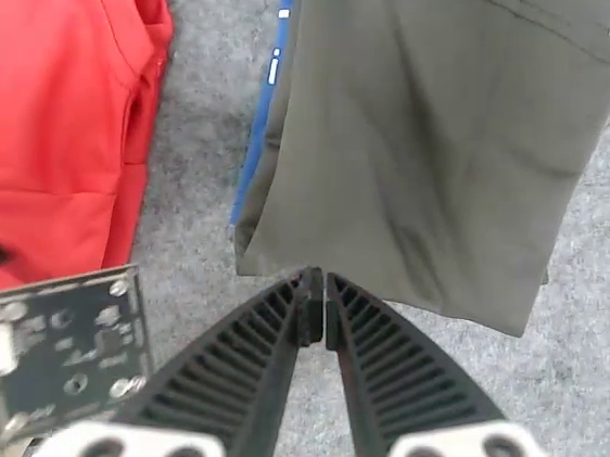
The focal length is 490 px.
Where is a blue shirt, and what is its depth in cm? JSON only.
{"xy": [261, 143], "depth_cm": 24.2}
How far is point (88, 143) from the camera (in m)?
0.238
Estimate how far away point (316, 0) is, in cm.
21.9
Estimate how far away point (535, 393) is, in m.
0.332
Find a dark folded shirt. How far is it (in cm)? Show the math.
Position in the image: (434, 128)
Endpoints: (277, 88), (583, 169)
Size in pixels = √((583 − 277)² + (169 − 88)²) = 317 px
Actual size ≈ 14.3 cm
Depth = focal length × actual size / size in pixels = 490 × 14.3 / 317 = 22.1 cm
